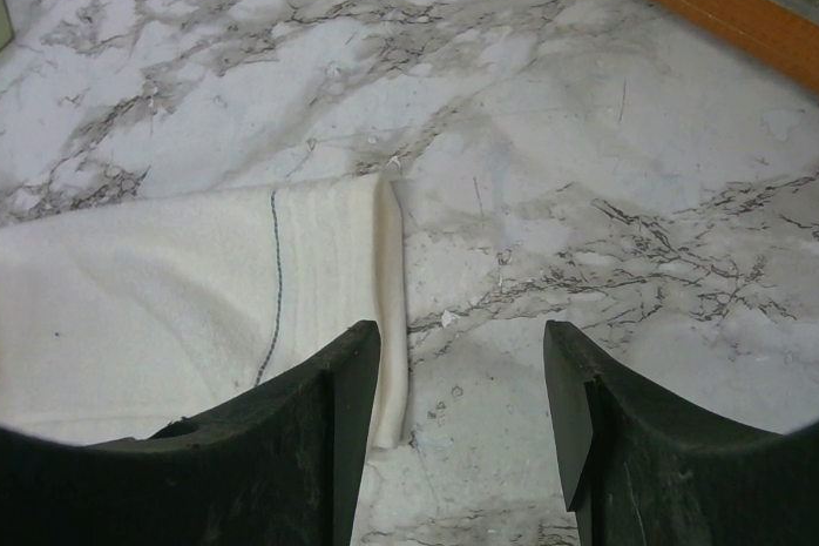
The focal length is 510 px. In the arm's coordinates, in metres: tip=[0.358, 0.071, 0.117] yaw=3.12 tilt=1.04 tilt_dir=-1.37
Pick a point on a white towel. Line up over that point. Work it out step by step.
White towel: at (162, 300)
Going straight down, the gripper lands at: (543, 329)
Error right in the image ≈ -0.248 m
Error up in the image ≈ 0.020 m
Image right, in the arm's axes = (cos(yaw), sin(yaw)) = (cos(3.12), sin(3.12)) = (-1.000, 0.022)
Image up, in the arm's axes = (-sin(yaw), cos(yaw)) = (-0.022, -1.000)
Move = error right · image right + error up · image up = -0.248 · (-1.000, 0.022) + 0.020 · (-0.022, -1.000) = (0.248, -0.025) m
Goal = tip + move = (0.358, 0.071) + (0.248, -0.025) = (0.606, 0.046) m
Length of the move = √(0.248² + (-0.025)²) = 0.249 m
Lined up before the move (within 0.02 m)? 0.249 ≥ 0.02, so no
